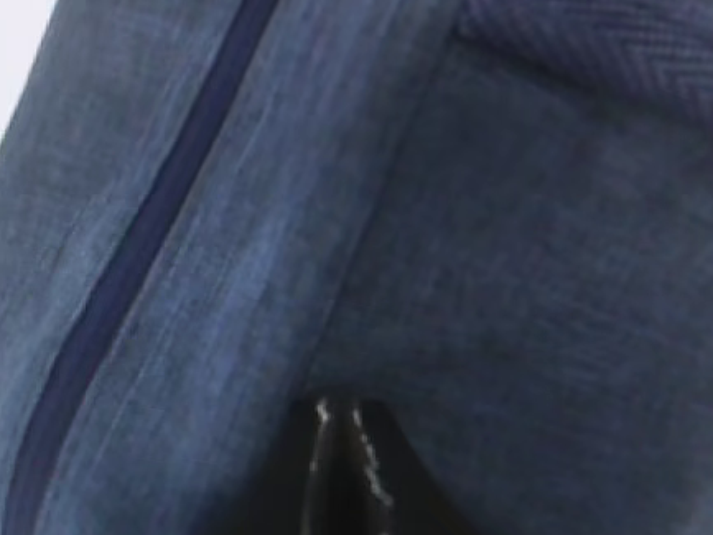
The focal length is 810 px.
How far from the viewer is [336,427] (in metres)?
0.106

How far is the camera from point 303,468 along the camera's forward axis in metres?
0.095

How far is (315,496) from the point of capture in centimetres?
9.0

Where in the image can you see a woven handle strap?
(669, 76)

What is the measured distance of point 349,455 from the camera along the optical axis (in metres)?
0.101

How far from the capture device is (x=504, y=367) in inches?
4.61

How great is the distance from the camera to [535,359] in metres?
0.118

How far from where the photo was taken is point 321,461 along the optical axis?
98mm

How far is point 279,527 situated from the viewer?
8.3cm
